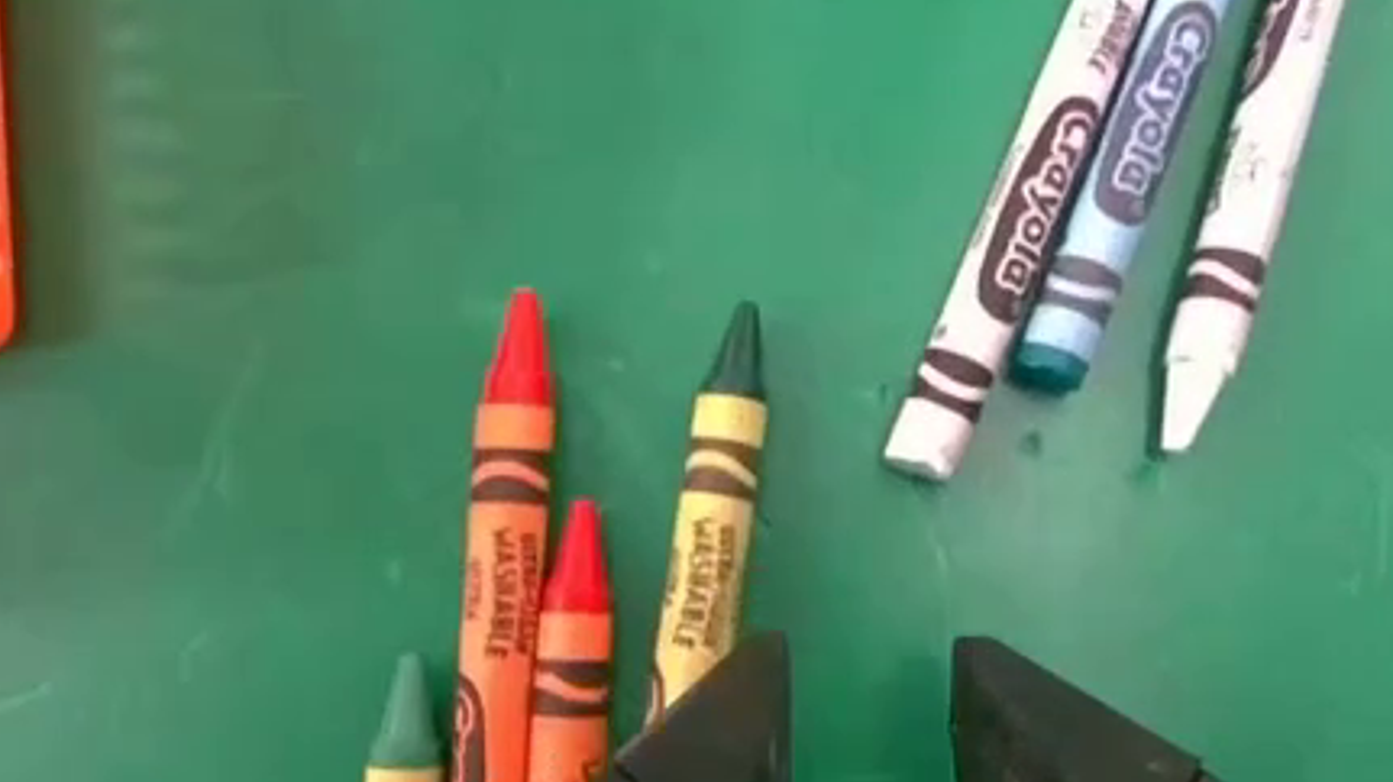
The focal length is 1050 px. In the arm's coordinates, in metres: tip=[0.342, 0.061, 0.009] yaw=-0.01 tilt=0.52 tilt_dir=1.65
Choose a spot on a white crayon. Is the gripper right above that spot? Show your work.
White crayon: at (1010, 247)
Spot straight below the gripper: (871, 680)
Error right in the picture ≈ 0.017 m
Error up in the picture ≈ 0.049 m
Picture right, in the arm's axes = (cos(yaw), sin(yaw)) = (cos(-0.01), sin(-0.01)) = (1.000, -0.010)
Picture up, in the arm's axes = (-sin(yaw), cos(yaw)) = (0.010, 1.000)
Move = error right × picture right + error up × picture up = 0.017 × (1.000, -0.010) + 0.049 × (0.010, 1.000) = (0.017, 0.049) m
Goal = tip + move = (0.342, 0.061) + (0.017, 0.049) = (0.359, 0.110) m
Length of the move = √(0.017² + 0.049²) = 0.052 m
Lined up (within 0.02 m)? 0.052 ≥ 0.02, so no
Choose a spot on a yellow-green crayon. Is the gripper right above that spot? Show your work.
Yellow-green crayon: at (728, 418)
Spot straight below the gripper: (871, 680)
Error right in the picture ≈ -0.016 m
Error up in the picture ≈ 0.029 m
Picture right, in the arm's axes = (cos(yaw), sin(yaw)) = (cos(-0.01), sin(-0.01)) = (1.000, -0.010)
Picture up, in the arm's axes = (-sin(yaw), cos(yaw)) = (0.010, 1.000)
Move = error right × picture right + error up × picture up = -0.016 × (1.000, -0.010) + 0.029 × (0.010, 1.000) = (-0.016, 0.029) m
Goal = tip + move = (0.342, 0.061) + (-0.016, 0.029) = (0.326, 0.090) m
Length of the move = √((-0.016)² + 0.029²) = 0.033 m
Lined up (within 0.02 m)? 0.033 ≥ 0.02, so no
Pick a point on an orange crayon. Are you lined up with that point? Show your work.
Orange crayon: at (515, 421)
Spot straight below the gripper: (871, 680)
Error right in the picture ≈ -0.040 m
Error up in the picture ≈ 0.029 m
Picture right, in the arm's axes = (cos(yaw), sin(yaw)) = (cos(-0.01), sin(-0.01)) = (1.000, -0.010)
Picture up, in the arm's axes = (-sin(yaw), cos(yaw)) = (0.010, 1.000)
Move = error right × picture right + error up × picture up = -0.040 × (1.000, -0.010) + 0.029 × (0.010, 1.000) = (-0.040, 0.029) m
Goal = tip + move = (0.342, 0.061) + (-0.040, 0.029) = (0.302, 0.090) m
Length of the move = √((-0.040)² + 0.029²) = 0.049 m
Lined up (within 0.02 m)? 0.049 ≥ 0.02, so no
